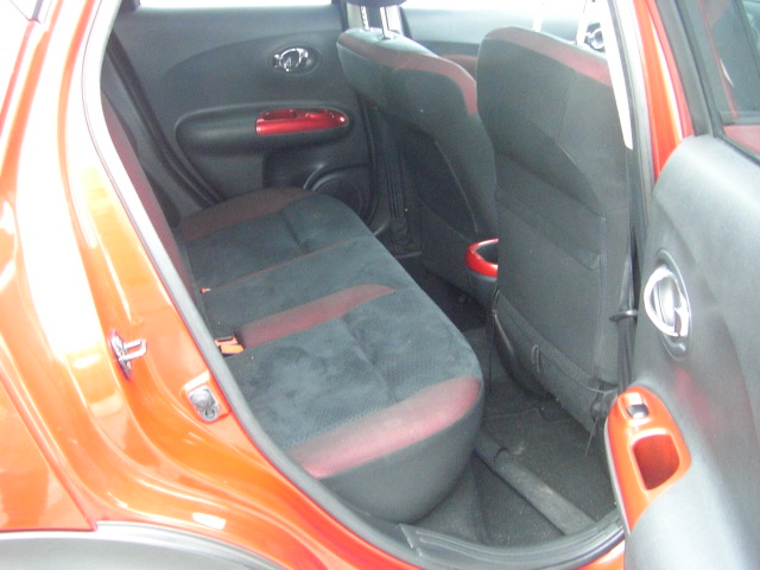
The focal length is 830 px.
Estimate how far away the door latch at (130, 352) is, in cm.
99.0
